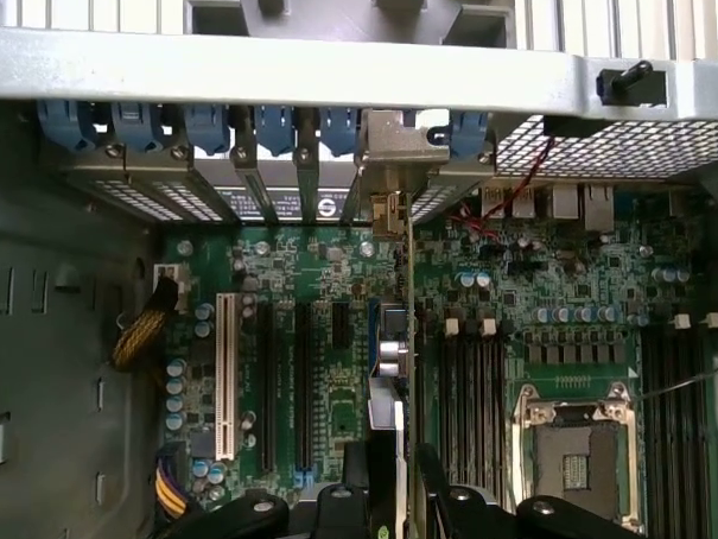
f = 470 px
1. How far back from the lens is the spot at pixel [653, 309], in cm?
27.9 cm
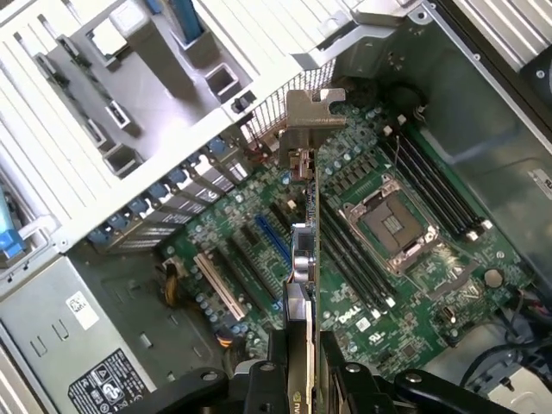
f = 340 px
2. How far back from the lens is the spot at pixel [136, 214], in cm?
28.7 cm
